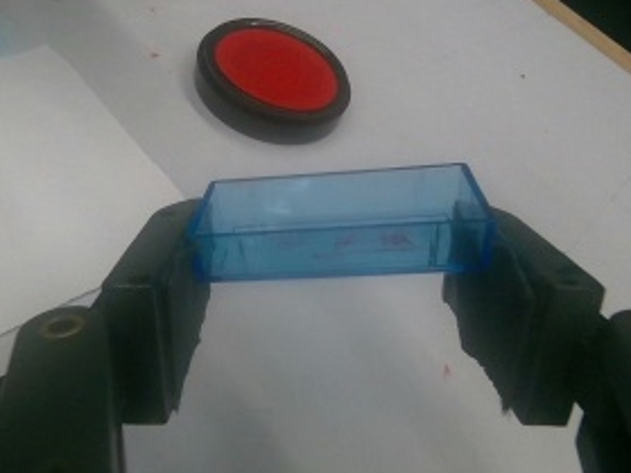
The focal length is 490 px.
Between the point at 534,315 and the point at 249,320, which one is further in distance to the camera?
the point at 249,320

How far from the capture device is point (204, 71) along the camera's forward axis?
195 mm

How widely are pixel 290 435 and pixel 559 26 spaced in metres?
0.37

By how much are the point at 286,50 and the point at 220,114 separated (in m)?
0.05

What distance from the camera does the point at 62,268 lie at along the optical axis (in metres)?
0.14

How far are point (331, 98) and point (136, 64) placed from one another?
0.08m

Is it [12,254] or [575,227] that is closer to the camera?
[12,254]

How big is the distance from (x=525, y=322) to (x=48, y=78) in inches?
7.37

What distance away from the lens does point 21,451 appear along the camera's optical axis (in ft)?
0.14

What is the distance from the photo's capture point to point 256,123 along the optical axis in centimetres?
19.4

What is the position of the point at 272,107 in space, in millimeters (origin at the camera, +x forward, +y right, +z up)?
(193, -17, 51)

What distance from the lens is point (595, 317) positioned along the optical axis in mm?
65

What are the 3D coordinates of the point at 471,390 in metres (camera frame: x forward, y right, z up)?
(0.167, 0.051, -0.051)

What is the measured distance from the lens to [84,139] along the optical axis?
0.17m

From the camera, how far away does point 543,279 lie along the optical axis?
0.07 m

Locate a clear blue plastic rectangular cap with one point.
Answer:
(340, 220)

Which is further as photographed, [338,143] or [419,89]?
[419,89]

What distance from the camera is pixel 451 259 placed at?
2.98 inches
